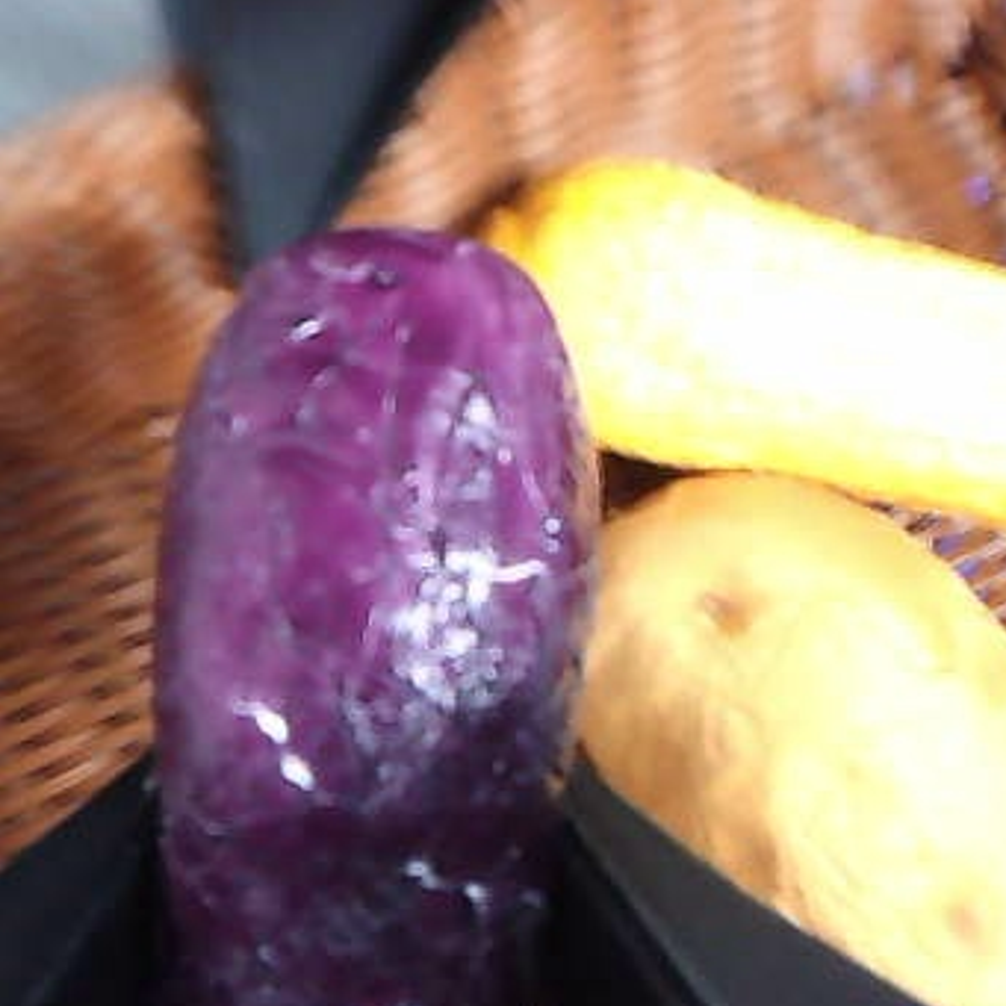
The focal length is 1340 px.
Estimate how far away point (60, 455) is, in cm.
23.4
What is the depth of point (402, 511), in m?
0.091
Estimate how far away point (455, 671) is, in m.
0.093
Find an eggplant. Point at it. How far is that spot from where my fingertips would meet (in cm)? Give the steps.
Where the fingertips would meet: pixel (349, 780), depth ≈ 13.3 cm
Eggplant: pixel (370, 688), depth ≈ 9.1 cm
Ahead = object depth − fingertip depth = 9.1 − 13.3 = -4.2 cm
Right of the fingertips ≈ 0.1 cm
Down from the fingertips ≈ -1.5 cm
Straight-line distance = √(ahead² + right² + down²) = √((-4.2)² + 0.1² + (-1.5)²) = 4.5 cm
